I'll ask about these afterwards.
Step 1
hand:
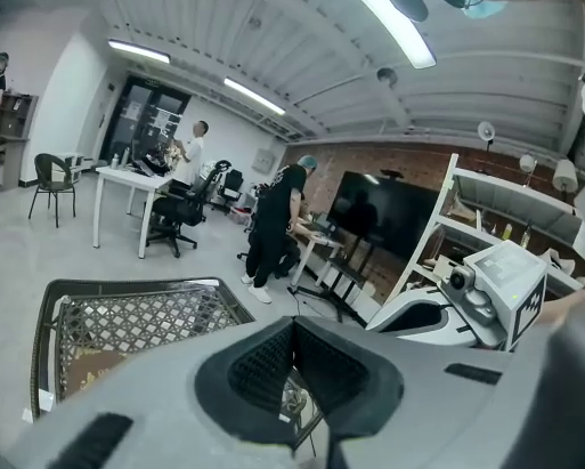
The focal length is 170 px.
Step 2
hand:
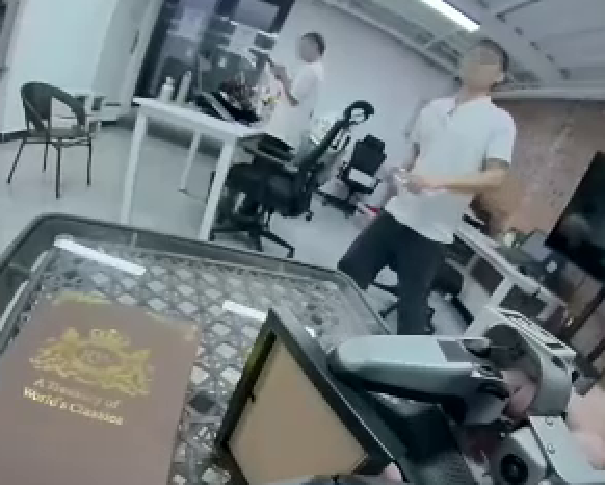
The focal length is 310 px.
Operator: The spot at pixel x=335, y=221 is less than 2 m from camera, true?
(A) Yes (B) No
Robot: (B) No
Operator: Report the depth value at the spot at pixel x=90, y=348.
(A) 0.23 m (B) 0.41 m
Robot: (A) 0.23 m
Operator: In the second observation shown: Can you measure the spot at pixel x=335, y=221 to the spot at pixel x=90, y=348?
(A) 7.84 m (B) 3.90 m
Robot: (B) 3.90 m
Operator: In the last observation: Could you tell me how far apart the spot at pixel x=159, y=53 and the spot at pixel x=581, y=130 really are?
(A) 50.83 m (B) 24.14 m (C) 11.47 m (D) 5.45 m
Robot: (D) 5.45 m
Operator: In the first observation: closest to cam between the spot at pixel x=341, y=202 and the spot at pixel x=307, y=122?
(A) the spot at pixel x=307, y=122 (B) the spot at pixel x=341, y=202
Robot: (B) the spot at pixel x=341, y=202
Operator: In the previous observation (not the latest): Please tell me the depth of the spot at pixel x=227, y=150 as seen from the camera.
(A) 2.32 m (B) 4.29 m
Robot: (B) 4.29 m
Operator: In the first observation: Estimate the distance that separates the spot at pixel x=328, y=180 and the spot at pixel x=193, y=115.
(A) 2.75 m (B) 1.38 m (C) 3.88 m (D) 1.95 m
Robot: (C) 3.88 m
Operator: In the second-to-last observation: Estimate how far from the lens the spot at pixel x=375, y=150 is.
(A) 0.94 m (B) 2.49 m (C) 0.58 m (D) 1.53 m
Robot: (B) 2.49 m
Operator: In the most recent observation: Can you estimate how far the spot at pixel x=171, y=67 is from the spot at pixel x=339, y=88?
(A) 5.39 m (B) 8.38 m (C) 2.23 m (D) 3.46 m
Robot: (D) 3.46 m
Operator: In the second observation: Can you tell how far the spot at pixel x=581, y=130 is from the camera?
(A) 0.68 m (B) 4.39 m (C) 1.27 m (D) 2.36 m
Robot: (D) 2.36 m
